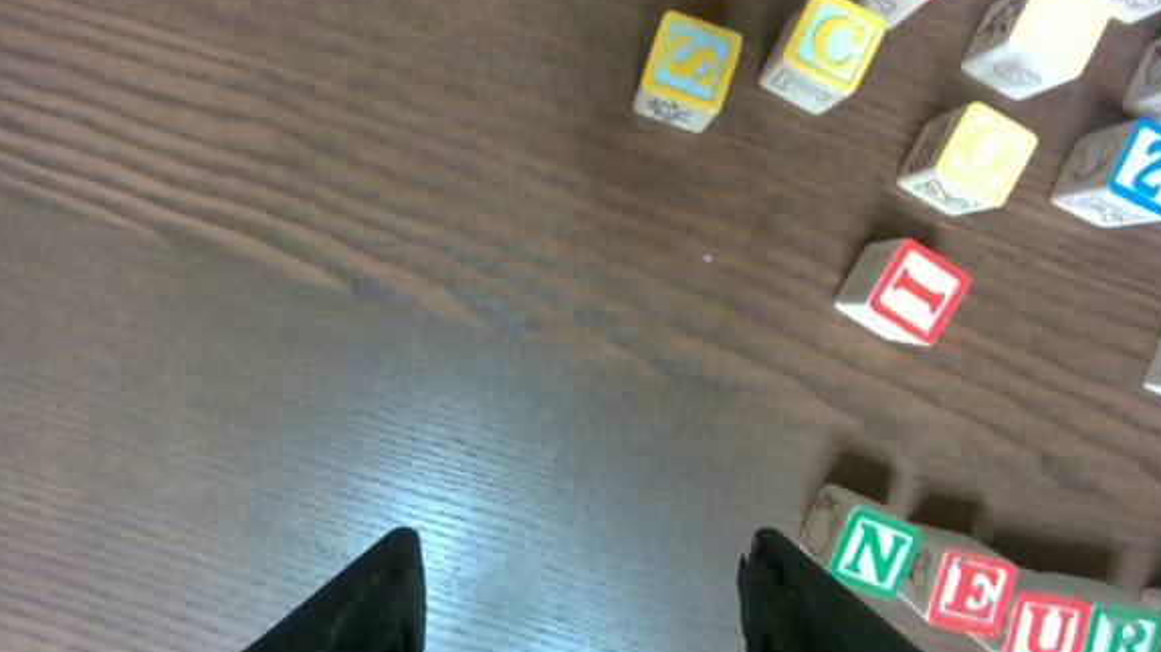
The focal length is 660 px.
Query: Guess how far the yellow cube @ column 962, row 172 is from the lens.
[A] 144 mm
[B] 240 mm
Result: B
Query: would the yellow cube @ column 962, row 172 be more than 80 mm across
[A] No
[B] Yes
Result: A
